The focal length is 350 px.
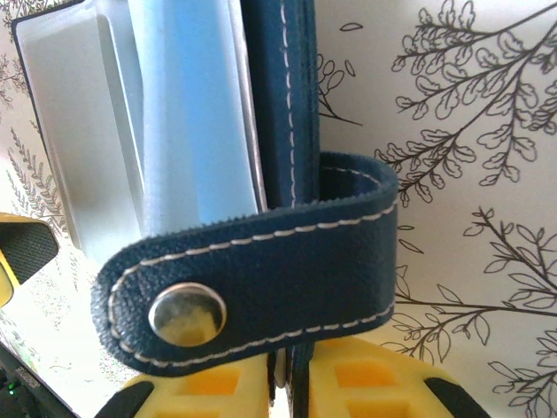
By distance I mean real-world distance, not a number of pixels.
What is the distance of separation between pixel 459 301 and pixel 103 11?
0.388 ft

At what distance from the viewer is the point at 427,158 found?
0.070 meters

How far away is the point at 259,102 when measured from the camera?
6.2cm

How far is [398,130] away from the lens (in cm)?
7.2

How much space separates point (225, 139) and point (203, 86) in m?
0.011

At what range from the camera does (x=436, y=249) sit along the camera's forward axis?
74mm

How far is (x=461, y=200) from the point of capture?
2.70 inches

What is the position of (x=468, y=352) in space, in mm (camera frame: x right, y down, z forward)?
(43, 32, 77)

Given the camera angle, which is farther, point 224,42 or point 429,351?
point 429,351

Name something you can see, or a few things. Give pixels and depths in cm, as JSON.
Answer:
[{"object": "silver snap", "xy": [187, 315], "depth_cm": 4.3}]

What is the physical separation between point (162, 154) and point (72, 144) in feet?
0.243

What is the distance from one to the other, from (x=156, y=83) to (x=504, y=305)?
3.35 inches

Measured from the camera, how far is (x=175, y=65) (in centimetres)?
6.8

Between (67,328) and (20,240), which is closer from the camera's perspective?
(20,240)

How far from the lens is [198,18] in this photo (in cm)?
6.4

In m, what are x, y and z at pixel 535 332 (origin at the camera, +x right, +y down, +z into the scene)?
(0.051, 0.025, 0.068)

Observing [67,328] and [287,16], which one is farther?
[67,328]

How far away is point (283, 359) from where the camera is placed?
7.3cm
